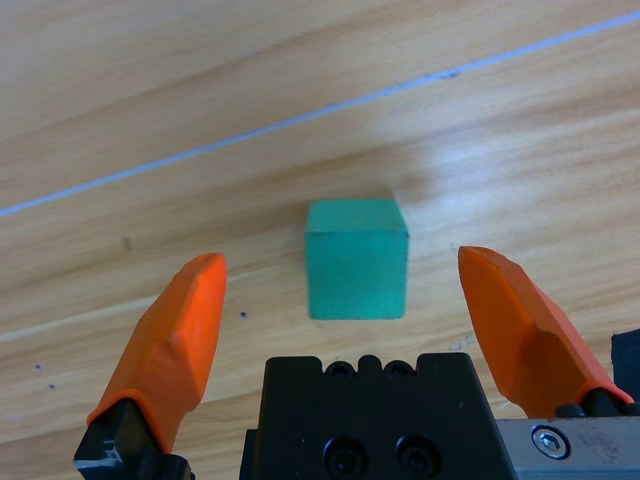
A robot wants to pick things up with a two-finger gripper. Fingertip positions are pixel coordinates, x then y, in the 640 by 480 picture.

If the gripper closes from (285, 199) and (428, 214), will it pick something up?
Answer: Yes

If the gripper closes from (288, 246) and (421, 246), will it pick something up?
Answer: Yes

